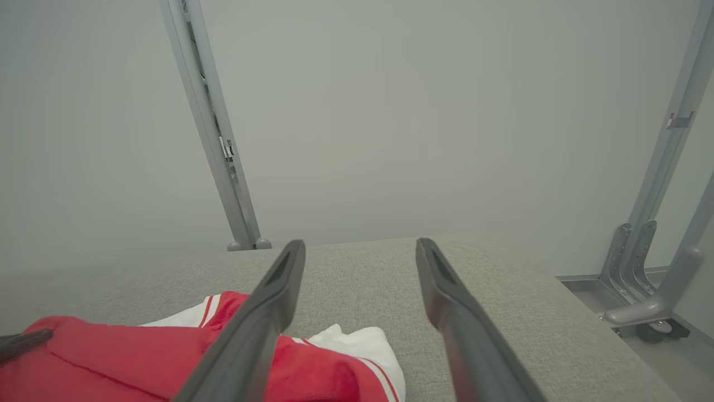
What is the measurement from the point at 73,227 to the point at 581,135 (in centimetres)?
124.5

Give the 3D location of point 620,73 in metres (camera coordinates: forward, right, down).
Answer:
(0.513, 0.513, -0.291)

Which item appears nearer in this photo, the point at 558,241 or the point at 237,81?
the point at 237,81

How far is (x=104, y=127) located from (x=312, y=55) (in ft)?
1.599

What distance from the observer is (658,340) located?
59.8cm

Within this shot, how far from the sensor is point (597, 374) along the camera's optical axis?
21.0 cm

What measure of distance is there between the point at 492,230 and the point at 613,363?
49.6cm

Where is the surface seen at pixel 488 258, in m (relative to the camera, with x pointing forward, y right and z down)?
(0.369, 0.176, 0.049)

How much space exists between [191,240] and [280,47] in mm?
516

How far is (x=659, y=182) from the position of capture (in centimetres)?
58.7

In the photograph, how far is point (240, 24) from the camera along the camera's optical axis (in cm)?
51.7

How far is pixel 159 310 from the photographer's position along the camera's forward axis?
0.300m

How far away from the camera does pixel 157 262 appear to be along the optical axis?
1.384 feet

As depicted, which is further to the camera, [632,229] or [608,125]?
[632,229]

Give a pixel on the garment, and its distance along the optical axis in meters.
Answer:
(111,357), 0.205 meters

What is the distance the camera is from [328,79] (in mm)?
556

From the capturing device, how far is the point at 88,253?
73.1cm

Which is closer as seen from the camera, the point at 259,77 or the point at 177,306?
the point at 177,306
